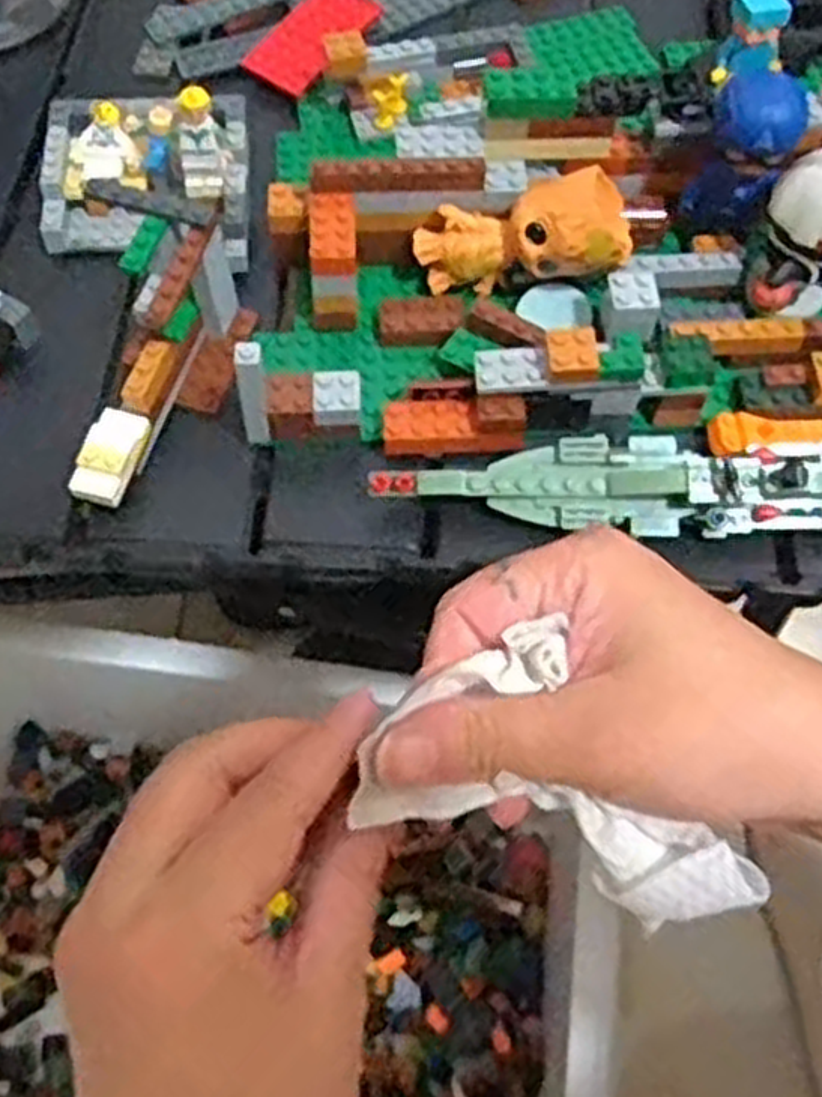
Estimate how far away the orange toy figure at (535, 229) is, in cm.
41.8
